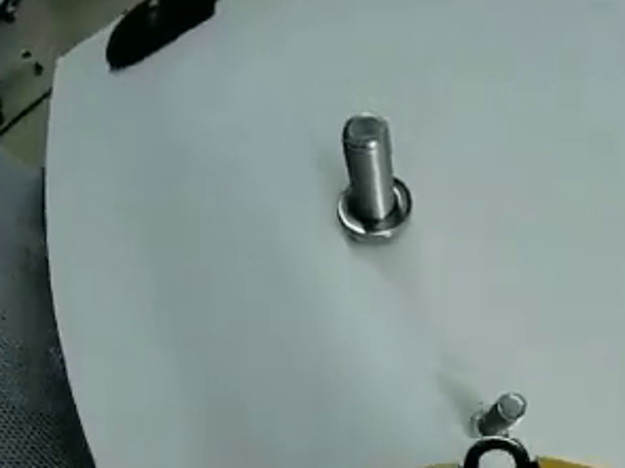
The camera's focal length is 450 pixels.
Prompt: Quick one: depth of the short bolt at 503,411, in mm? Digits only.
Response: 114

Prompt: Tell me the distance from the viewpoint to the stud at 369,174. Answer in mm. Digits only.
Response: 182

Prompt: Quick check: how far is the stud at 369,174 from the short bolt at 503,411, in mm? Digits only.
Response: 107

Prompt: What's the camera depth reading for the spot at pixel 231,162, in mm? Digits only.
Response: 268

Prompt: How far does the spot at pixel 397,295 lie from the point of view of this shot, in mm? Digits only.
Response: 202

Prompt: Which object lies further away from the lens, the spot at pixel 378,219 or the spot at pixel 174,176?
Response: spot at pixel 174,176

